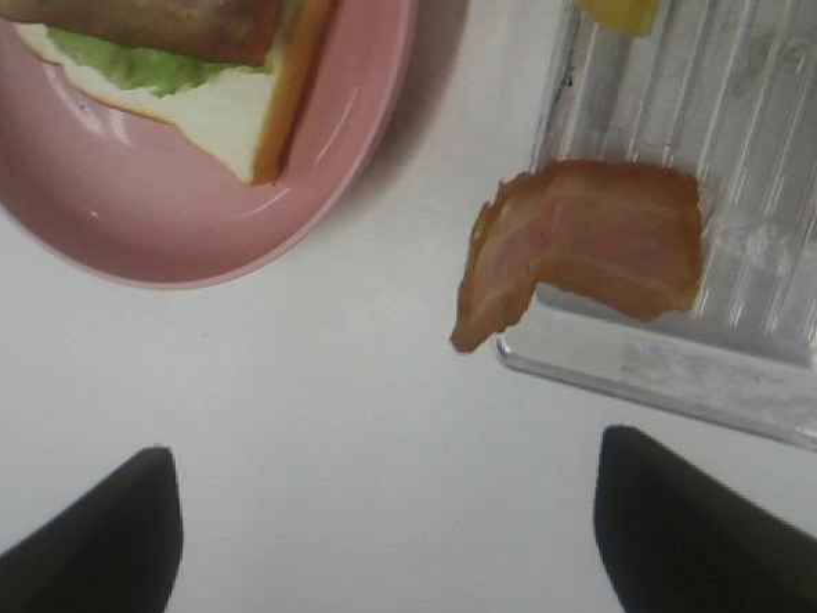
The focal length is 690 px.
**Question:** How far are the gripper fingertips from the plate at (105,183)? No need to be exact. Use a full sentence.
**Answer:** The straight-line distance between the gripper tips and the plate at (105,183) is 9 inches.

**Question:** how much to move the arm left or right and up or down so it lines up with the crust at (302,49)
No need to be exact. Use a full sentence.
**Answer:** Lining the jaws up with the crust at (302,49) requires a translation of 1 inch to the left and 3 inches up.

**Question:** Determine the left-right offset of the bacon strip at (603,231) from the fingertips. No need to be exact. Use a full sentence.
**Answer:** Lining my fingers up with the bacon strip at (603,231) takes a sideways move of 3 inches to the right.

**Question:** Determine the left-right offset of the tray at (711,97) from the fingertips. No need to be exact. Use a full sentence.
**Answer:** To be in line with the tray at (711,97), the fingertips should slide 4 inches to the right.

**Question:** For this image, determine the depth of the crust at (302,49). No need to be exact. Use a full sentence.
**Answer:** Relative to the camera, the crust at (302,49) sits at a depth of 9 inches.

